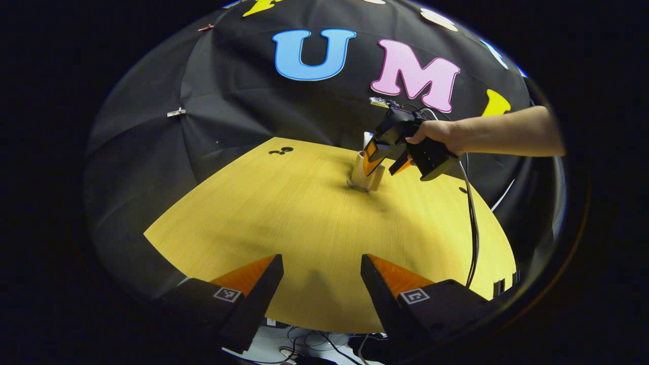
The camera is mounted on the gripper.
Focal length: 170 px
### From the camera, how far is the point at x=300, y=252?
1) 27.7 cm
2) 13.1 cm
1)

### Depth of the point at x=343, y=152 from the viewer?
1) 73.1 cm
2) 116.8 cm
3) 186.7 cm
1)

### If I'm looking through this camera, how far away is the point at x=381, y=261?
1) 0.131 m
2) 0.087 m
1)

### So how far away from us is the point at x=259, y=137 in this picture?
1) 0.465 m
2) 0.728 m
2)

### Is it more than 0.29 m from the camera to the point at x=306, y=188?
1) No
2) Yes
2)

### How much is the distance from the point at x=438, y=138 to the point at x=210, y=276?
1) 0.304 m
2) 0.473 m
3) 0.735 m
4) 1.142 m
2)

